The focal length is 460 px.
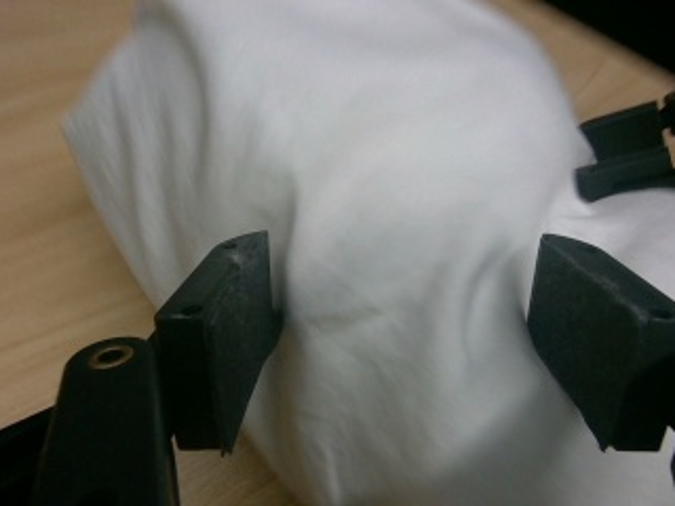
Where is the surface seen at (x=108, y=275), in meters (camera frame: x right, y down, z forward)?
(-0.089, 0.009, 0.184)

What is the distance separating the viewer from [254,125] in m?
0.124

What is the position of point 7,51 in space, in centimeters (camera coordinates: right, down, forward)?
(-18.7, -11.4, 26.8)

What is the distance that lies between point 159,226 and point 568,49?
36.1cm

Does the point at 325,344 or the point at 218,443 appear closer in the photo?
the point at 218,443

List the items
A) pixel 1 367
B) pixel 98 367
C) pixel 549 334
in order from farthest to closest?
pixel 1 367
pixel 549 334
pixel 98 367

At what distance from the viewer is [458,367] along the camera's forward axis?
3.69 inches

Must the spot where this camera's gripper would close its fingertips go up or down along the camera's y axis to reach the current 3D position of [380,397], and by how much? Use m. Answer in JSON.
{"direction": "down", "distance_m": 0.023}

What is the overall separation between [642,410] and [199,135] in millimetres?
124

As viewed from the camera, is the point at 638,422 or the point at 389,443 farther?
the point at 389,443

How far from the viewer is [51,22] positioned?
29.3 cm

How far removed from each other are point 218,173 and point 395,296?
0.060 meters

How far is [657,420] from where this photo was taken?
0.223 ft

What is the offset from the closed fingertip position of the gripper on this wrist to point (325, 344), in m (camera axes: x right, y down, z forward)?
(-0.018, 0.013, -0.011)

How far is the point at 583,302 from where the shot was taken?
0.079m

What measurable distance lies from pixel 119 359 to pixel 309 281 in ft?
0.149

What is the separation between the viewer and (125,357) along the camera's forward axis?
6.7 cm

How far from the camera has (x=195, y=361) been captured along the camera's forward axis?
0.228 feet

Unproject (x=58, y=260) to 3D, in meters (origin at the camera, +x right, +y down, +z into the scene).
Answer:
(-0.110, 0.003, 0.185)

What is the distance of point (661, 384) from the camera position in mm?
66

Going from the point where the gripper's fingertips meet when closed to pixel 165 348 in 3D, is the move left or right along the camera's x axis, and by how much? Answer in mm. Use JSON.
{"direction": "left", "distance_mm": 41}

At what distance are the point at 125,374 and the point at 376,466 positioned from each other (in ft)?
0.186

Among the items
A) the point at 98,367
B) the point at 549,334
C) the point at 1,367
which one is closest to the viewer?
the point at 98,367

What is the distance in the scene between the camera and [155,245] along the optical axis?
0.149 m

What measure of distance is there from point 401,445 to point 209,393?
2.02 inches

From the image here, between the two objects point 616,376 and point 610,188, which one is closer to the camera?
point 616,376

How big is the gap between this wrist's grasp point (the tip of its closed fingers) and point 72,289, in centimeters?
13.3
